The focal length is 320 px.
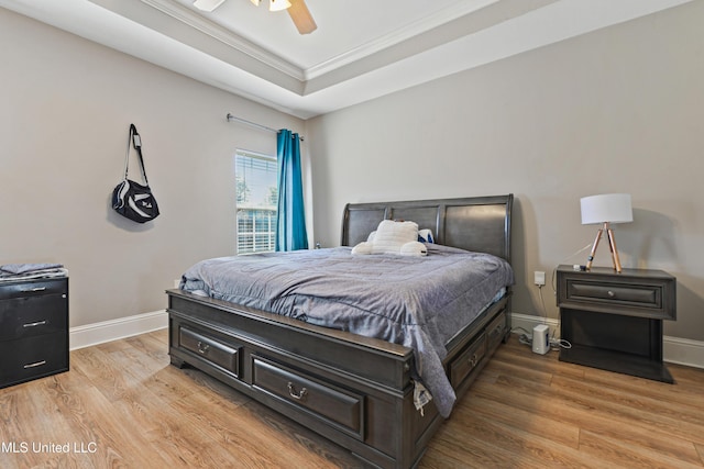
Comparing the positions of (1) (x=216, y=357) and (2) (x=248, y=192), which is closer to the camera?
(1) (x=216, y=357)

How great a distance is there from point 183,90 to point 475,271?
3.43 metres

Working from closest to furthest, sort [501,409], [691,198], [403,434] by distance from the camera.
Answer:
[403,434]
[501,409]
[691,198]

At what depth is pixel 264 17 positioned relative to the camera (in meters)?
2.89

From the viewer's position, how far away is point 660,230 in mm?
2482

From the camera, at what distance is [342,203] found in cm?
450

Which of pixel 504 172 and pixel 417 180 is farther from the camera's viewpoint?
pixel 417 180

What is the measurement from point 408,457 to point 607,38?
3418 millimetres

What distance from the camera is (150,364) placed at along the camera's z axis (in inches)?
96.1

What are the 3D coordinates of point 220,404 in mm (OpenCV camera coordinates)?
(-764, 991, 1887)

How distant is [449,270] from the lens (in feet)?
6.44

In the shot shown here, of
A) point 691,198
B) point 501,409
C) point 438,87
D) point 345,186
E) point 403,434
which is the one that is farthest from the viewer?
point 345,186

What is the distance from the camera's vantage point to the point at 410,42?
3137 millimetres

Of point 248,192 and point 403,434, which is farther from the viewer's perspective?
point 248,192

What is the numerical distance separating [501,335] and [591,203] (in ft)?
4.00

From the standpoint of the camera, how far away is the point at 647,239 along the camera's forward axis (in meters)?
2.53

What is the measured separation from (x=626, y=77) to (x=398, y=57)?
1.91m

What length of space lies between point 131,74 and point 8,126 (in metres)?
1.07

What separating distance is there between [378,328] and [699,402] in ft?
6.63

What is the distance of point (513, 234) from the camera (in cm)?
315

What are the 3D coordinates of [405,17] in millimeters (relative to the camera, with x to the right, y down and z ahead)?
(483, -1972, 2939)

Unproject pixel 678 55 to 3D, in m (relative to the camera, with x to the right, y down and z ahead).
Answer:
(2.43, -1.34, 2.42)

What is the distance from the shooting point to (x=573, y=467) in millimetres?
1369
